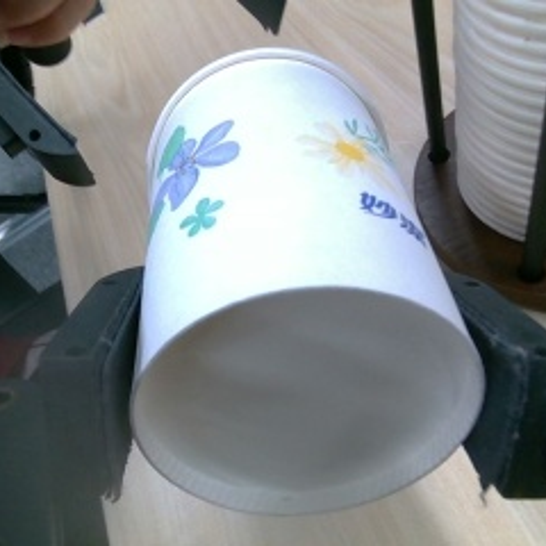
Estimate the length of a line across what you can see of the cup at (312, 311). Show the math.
Physical size: about 8.6 cm
Opposite edges: (299, 512), (330, 65)
Size in the image = sqrt((330 - 299)^2 + (512 - 65)^2) = 448 px
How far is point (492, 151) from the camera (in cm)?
15.3
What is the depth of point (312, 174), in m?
0.071
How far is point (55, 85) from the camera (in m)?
0.388
